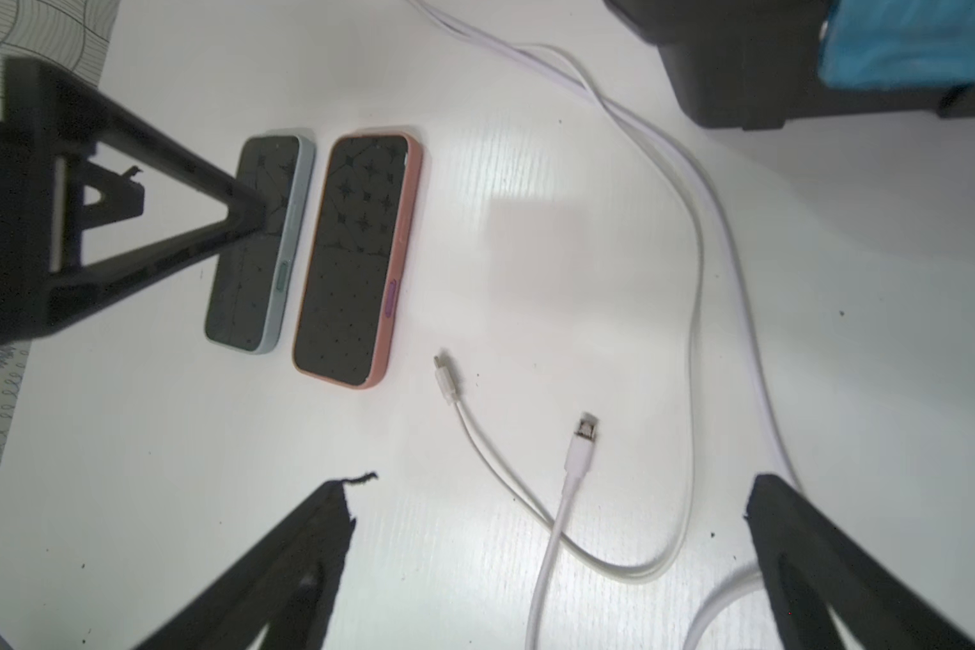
The axial distance from the jaws to the small white plug @ (447, 377) is 0.125 meters.
Horizontally, the small white plug @ (447, 377) is offset from the gripper to the left.
